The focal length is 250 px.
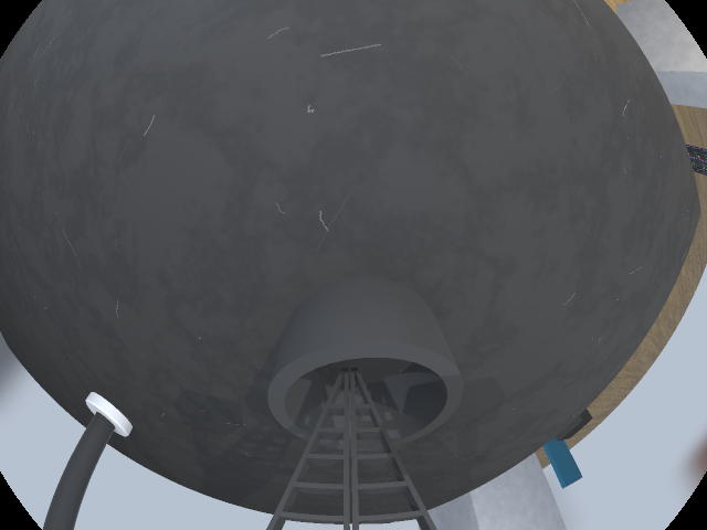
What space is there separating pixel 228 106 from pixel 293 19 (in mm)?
52

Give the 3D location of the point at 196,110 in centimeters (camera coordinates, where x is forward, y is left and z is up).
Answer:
(9.0, 7.5, 7.4)

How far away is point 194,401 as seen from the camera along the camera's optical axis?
0.589ft

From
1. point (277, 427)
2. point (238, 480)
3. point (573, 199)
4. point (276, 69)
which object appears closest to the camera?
point (276, 69)

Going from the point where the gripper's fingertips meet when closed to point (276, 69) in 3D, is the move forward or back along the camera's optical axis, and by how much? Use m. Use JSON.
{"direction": "back", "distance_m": 0.032}

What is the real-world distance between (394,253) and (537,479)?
1.841m

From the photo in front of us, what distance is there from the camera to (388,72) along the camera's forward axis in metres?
0.088

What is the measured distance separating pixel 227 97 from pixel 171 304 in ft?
0.415

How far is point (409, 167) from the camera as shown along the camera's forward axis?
0.348 feet

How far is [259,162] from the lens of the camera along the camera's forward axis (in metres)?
0.103

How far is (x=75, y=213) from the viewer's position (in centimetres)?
10.4

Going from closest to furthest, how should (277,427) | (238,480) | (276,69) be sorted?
(276,69) < (277,427) < (238,480)

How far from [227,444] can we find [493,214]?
0.334 meters

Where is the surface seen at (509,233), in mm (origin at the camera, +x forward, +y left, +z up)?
(119, -85, 17)

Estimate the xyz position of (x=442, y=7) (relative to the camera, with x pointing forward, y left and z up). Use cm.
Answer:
(7.1, -4.2, 12.2)

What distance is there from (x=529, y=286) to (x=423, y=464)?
259 mm

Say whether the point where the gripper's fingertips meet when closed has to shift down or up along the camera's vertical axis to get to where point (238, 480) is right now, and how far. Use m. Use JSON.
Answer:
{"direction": "down", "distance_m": 0.310}

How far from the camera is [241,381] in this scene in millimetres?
163

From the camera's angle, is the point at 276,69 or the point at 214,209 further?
the point at 214,209

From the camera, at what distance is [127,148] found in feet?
0.304

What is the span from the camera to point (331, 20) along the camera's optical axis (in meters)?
0.076

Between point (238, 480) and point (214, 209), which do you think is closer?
point (214, 209)

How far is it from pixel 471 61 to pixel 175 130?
0.147 metres

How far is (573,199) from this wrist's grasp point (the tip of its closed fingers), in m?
0.164

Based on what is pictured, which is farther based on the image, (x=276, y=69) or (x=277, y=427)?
(x=277, y=427)

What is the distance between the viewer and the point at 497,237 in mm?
120

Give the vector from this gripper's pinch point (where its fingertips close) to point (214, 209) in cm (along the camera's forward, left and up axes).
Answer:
(-0.6, 6.7, 8.0)
